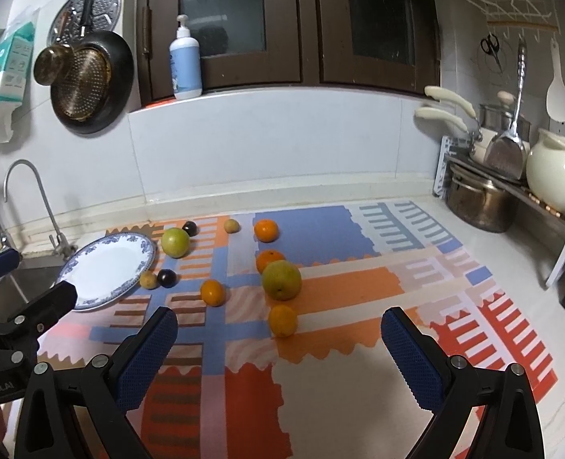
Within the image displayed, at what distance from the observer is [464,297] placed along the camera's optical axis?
0.891ft

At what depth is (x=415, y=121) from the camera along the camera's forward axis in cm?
48.1

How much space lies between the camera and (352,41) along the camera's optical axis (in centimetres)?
43.2

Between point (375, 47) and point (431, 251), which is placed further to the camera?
point (375, 47)

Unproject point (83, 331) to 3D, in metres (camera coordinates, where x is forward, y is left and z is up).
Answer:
(0.236, 0.273, -0.138)

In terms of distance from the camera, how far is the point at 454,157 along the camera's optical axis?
0.461 meters

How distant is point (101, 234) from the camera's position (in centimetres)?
45.7

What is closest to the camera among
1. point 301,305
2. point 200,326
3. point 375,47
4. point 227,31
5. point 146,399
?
point 146,399

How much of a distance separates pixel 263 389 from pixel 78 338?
0.855 ft

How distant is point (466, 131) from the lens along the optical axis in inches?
16.04

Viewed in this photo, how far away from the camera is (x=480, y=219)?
41.0 cm

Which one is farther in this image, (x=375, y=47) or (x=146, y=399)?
(x=375, y=47)

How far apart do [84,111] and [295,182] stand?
47.4 cm

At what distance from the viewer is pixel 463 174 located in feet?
1.377

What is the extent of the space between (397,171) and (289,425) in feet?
1.836

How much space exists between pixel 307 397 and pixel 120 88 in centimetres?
55.1

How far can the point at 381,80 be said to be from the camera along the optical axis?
0.484 m

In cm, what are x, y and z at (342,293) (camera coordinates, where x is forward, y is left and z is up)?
(30.4, -7.7, -8.2)

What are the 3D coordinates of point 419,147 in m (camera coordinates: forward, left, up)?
(0.516, -0.334, 0.201)

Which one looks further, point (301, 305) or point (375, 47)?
point (375, 47)

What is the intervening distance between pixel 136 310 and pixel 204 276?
0.112 meters

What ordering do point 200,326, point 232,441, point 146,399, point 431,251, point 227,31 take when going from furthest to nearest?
1. point 227,31
2. point 431,251
3. point 200,326
4. point 146,399
5. point 232,441

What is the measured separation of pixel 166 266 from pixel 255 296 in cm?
16.3
